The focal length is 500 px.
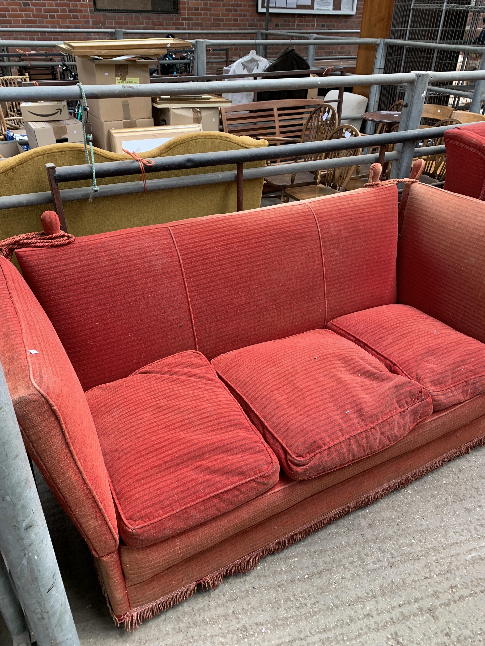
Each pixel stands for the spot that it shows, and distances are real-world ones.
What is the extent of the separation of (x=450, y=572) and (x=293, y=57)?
5.62 metres

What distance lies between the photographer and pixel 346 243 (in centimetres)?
184

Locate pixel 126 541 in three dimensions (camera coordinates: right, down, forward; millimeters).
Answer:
(-258, 488, 1104)

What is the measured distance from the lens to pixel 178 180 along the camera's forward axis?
1.84 meters

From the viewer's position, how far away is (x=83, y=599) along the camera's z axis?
51.9 inches

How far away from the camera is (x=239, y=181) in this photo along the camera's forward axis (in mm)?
1942

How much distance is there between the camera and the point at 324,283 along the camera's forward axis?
6.01ft

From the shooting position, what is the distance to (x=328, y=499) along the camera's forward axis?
1463mm

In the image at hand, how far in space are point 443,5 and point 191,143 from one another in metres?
5.59

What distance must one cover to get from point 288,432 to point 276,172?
116 cm

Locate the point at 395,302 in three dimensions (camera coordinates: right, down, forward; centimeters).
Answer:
(65, -9, 209)

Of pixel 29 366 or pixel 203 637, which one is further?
pixel 203 637

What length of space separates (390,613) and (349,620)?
0.11m

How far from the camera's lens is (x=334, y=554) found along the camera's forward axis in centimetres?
146

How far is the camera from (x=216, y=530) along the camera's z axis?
1.21m

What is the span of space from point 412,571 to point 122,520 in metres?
0.86

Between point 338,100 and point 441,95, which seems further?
point 441,95

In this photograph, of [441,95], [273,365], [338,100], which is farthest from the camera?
[441,95]

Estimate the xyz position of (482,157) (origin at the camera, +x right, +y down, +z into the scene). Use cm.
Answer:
(103, -71, 212)

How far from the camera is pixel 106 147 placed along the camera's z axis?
2420 mm

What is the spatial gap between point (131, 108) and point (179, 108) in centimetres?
33

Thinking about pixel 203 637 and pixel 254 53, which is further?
pixel 254 53

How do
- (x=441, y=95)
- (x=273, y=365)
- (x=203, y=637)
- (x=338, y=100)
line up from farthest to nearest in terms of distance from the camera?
(x=441, y=95) > (x=338, y=100) > (x=273, y=365) > (x=203, y=637)
